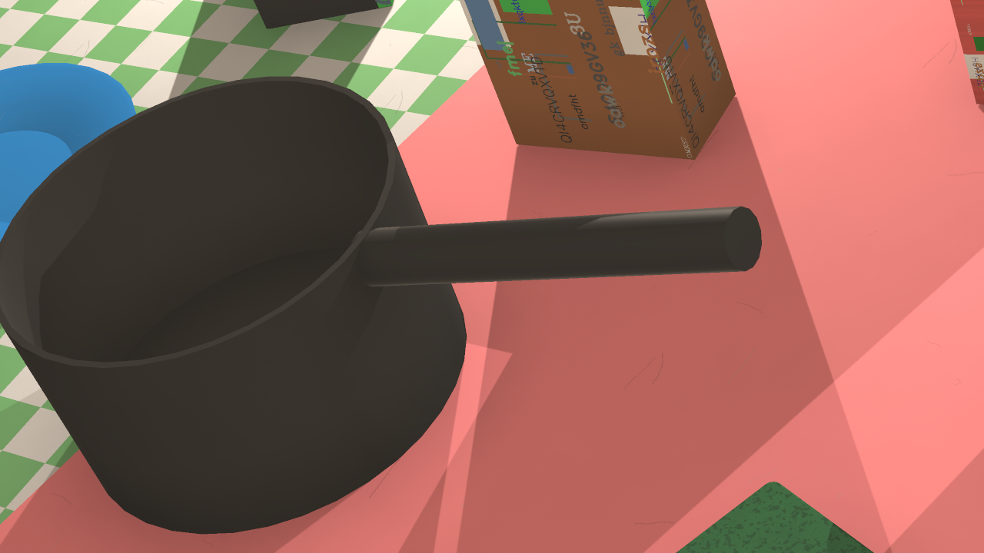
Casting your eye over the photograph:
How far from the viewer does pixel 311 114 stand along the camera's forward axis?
1.10 metres

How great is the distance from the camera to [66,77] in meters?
1.31

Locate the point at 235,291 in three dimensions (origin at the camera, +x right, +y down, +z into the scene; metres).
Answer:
(-0.111, 0.006, 1.154)

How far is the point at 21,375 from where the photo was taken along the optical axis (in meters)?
1.17

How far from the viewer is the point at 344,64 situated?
126.9 cm

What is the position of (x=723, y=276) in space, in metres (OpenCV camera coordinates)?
(0.093, 0.000, 1.067)

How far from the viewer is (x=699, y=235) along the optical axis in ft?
2.94

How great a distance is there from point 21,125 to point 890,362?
0.50 m

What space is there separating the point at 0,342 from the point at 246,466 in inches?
8.47

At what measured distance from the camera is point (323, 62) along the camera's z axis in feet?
4.18

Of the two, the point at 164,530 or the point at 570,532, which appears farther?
the point at 164,530

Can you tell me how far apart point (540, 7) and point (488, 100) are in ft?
0.36

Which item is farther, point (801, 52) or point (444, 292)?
point (801, 52)

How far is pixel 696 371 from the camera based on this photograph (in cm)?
103.0

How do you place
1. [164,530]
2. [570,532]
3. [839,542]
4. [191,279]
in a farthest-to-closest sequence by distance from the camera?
[191,279] → [164,530] → [570,532] → [839,542]

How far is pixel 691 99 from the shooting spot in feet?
3.67

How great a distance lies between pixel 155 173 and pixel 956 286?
340 mm
